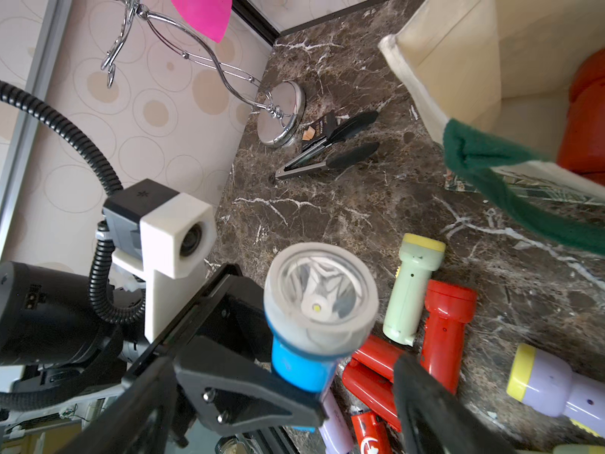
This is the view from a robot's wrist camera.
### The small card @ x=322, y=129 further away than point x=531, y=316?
Yes.

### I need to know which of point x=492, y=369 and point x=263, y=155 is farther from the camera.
Point x=263, y=155 sits farther back.

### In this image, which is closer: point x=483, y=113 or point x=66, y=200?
Point x=483, y=113 is in front.

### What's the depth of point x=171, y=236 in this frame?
That's 10.9 cm.

